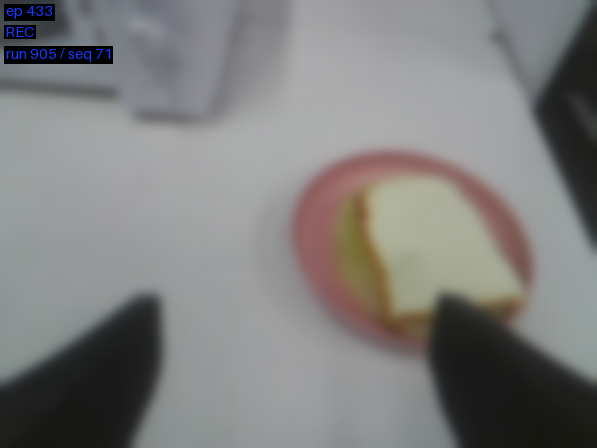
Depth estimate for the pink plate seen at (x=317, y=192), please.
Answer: Approximately 17.8 inches
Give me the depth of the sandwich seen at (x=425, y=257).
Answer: Approximately 14.5 inches
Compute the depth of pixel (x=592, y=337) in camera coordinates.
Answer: Approximately 15.4 inches
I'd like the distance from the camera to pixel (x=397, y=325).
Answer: Approximately 13.9 inches
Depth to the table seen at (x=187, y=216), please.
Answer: Approximately 17.6 inches
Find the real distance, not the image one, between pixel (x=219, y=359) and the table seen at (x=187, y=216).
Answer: Approximately 5.8 inches
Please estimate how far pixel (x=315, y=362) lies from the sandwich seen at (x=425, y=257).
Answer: Approximately 4.7 inches
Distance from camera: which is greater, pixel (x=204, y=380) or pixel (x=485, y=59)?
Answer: Pixel (x=485, y=59)
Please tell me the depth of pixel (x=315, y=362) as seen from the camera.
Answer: Approximately 14.2 inches
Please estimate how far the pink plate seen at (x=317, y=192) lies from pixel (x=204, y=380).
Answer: Approximately 7.8 inches
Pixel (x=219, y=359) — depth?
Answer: Approximately 14.1 inches
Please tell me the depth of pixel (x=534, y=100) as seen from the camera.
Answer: Approximately 25.2 inches
